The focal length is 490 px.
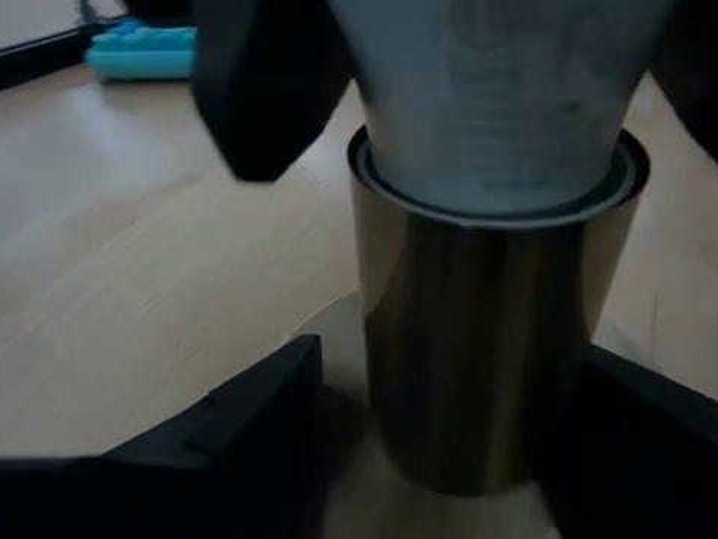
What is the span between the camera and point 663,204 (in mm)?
187

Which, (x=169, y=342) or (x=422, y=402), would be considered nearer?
(x=422, y=402)

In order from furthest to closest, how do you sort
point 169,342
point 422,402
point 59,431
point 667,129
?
point 667,129
point 169,342
point 59,431
point 422,402

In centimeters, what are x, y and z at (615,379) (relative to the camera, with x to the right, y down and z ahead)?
(4.4, 1.9, 7.9)

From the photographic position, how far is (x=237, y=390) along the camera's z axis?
0.08 m

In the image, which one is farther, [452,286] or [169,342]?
[169,342]

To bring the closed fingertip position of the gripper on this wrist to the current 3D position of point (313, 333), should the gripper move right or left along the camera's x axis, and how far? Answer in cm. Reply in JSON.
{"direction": "left", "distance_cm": 3.1}

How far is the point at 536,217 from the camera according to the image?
60 mm

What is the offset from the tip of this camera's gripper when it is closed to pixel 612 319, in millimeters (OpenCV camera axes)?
(59, -5, 33)

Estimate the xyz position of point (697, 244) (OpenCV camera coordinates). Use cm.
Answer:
(12.2, -0.9, 16.5)

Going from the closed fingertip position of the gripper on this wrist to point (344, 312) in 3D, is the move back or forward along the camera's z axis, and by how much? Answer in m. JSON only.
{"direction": "forward", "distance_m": 0.043}

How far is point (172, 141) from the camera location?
260mm

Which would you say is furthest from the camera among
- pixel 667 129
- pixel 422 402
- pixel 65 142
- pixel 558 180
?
pixel 65 142

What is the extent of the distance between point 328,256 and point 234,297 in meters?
0.04

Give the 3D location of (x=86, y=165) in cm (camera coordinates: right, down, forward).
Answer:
(-13.2, -5.0, 24.4)

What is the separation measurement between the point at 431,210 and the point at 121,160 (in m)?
0.23

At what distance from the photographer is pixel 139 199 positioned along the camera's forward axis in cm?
21.4

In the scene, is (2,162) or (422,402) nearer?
(422,402)

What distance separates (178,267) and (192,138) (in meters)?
0.11

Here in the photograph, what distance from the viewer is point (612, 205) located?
6.0 centimetres

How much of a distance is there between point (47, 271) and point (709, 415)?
198 mm

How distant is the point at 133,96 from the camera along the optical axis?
31.7 cm

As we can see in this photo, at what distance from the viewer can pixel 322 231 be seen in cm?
18.8

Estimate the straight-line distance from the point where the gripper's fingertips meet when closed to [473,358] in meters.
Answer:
0.04

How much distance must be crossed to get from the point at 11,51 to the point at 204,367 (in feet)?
1.09

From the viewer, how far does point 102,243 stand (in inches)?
7.50

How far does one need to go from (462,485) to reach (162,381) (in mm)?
86
